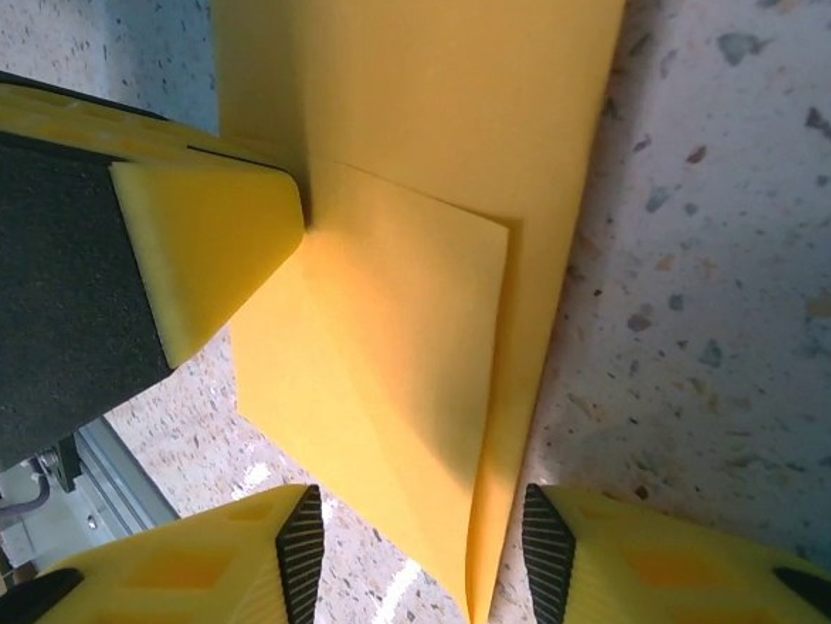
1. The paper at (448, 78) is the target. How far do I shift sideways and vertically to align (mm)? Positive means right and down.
(4, -66)
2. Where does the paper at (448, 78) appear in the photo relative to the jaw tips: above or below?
above
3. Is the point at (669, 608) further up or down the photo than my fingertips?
down
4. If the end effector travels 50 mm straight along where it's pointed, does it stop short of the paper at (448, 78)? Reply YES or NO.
NO
